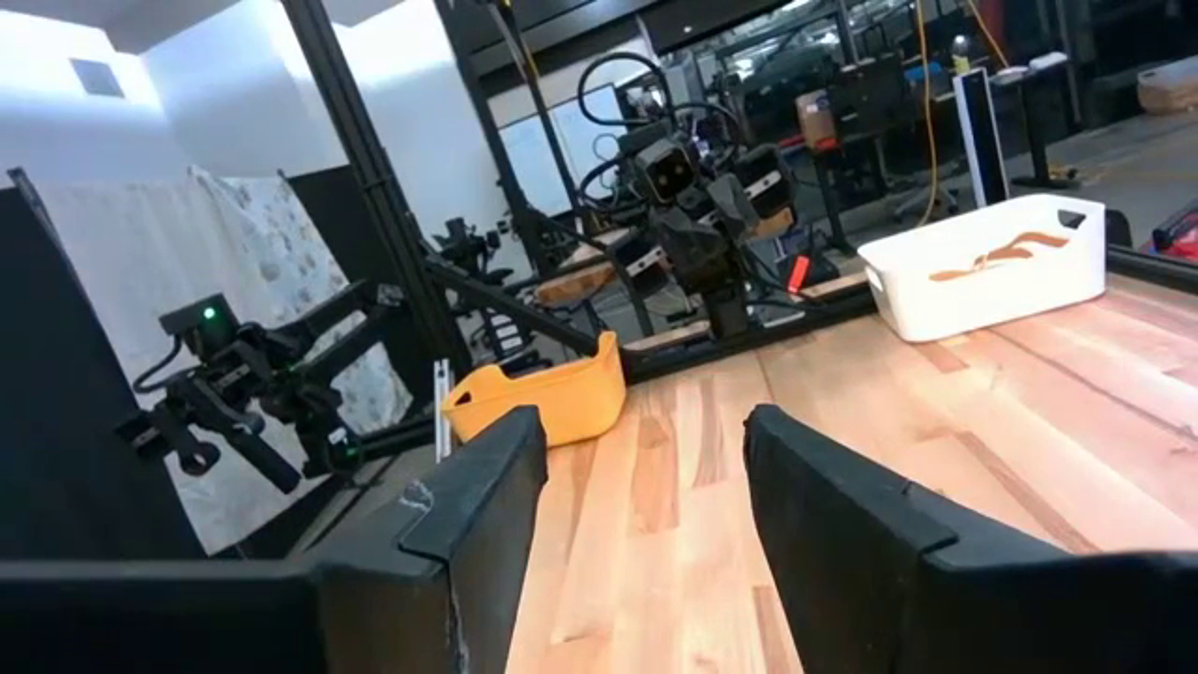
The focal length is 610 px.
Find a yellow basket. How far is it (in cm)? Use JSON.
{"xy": [575, 392], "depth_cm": 64.0}
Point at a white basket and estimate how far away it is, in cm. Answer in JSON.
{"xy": [933, 309], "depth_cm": 57.8}
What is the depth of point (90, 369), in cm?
233.2
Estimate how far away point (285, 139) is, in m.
3.666
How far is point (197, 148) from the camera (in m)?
3.538
